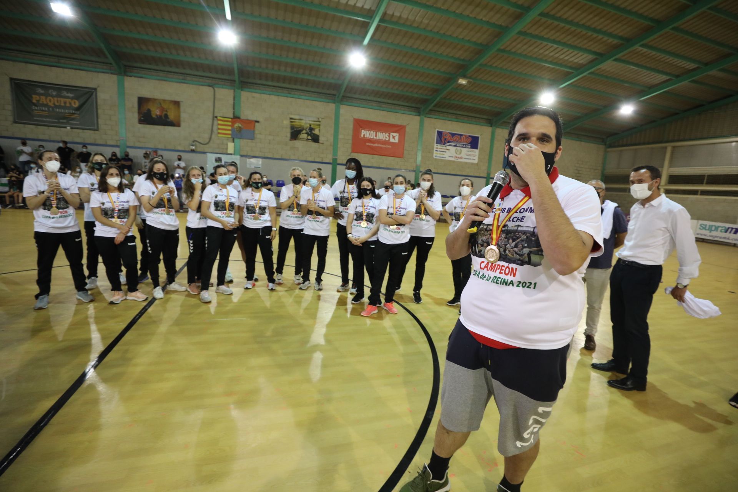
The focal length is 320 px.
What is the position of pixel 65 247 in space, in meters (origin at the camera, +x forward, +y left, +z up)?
(3.82, 3.57, -0.02)

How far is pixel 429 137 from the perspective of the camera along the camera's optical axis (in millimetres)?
17156

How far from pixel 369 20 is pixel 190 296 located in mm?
10788

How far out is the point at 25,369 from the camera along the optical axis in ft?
8.57

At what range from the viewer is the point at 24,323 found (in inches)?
132

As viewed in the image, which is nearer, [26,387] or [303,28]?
[26,387]

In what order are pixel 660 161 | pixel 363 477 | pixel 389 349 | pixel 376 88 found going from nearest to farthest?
pixel 363 477, pixel 389 349, pixel 376 88, pixel 660 161

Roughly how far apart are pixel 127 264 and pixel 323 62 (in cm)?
1200

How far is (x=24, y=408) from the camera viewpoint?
85.7 inches

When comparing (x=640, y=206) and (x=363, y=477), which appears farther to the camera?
(x=640, y=206)

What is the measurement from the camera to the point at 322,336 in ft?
11.5

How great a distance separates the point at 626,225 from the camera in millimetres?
3359

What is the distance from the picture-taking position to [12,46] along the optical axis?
12023 millimetres

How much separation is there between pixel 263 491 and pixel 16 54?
733 inches

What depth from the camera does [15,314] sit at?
351 centimetres

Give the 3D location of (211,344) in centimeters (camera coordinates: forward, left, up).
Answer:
(319, 156, -97)

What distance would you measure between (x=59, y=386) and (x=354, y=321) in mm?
2652

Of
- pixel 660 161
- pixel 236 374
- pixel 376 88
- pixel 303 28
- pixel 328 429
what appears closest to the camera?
pixel 328 429

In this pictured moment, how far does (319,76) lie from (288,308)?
504 inches

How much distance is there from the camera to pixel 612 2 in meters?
9.98

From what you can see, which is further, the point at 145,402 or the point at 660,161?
the point at 660,161

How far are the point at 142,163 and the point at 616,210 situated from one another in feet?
53.5

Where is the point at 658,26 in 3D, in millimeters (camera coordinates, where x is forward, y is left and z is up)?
(10758, -9615, 7302)
